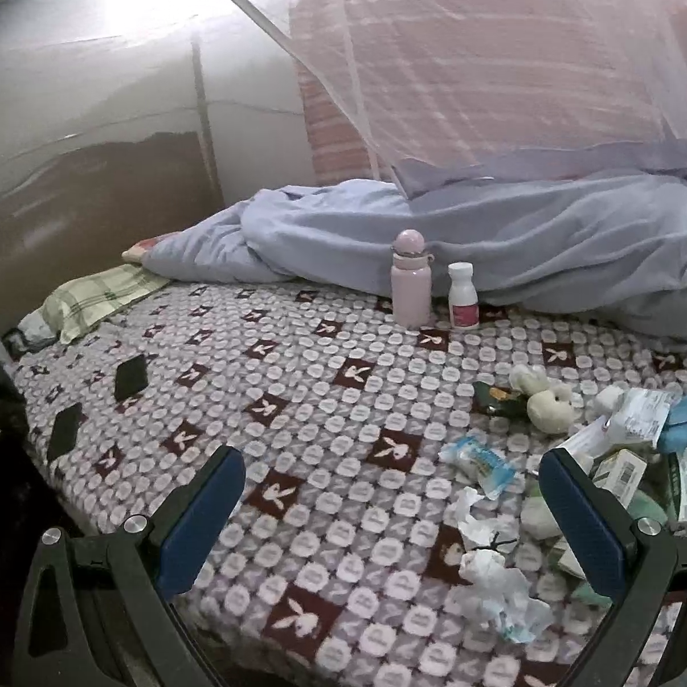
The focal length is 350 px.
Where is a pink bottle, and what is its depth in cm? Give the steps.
Position in the image: (411, 275)
Endpoints: (391, 278), (431, 279)
Apparent size = √((431 − 391)² + (279 − 278)²) = 40 px
Actual size ≈ 6.6 cm
Distance from the camera = focal length × actual size / apparent size = 350 × 6.6 / 40 = 57.8 cm
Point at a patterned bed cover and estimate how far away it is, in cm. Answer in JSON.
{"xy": [326, 583], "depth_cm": 25.0}
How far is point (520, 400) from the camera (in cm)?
38.5
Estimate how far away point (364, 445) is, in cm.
39.6
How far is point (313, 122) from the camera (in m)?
1.431
